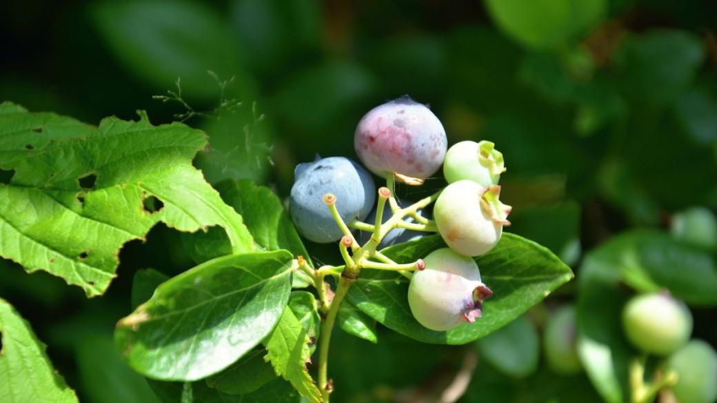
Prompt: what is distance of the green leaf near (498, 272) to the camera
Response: about 6.5 in

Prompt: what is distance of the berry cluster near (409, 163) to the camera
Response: about 6.5 in

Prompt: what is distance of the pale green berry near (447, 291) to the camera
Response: about 6.0 in

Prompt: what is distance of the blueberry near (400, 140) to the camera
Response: about 6.4 in

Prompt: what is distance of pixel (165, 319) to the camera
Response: about 5.8 in

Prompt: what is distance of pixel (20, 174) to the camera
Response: about 6.6 in

